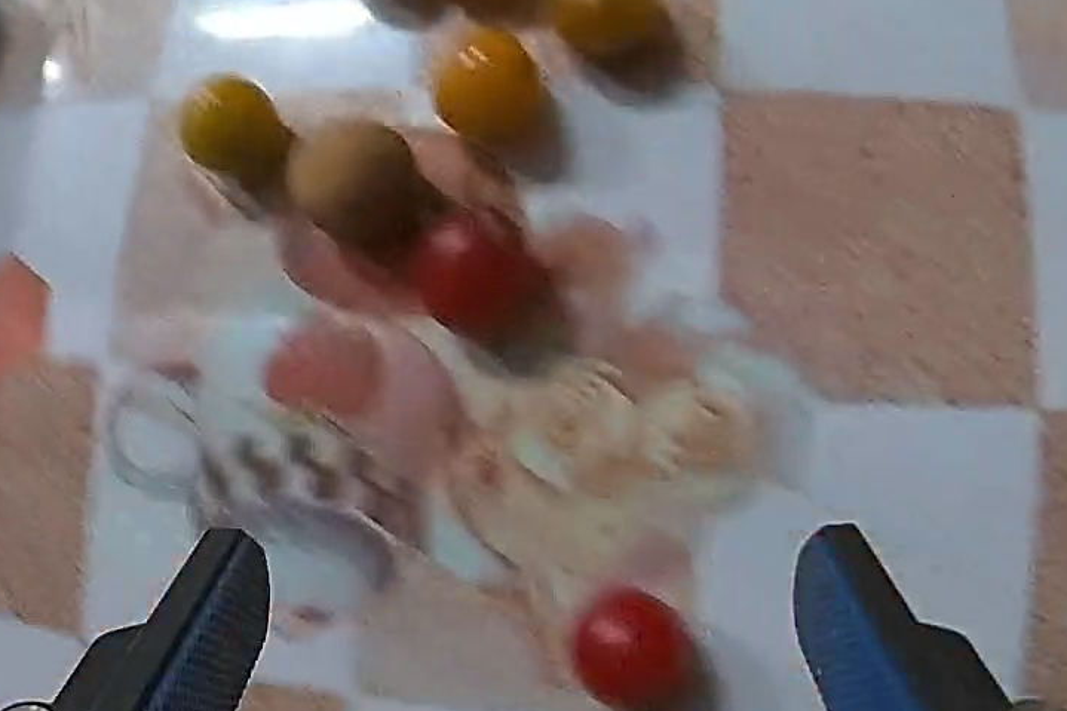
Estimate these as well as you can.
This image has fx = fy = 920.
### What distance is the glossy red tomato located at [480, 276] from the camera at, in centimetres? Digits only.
16.1

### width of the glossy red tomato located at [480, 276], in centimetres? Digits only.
2.3

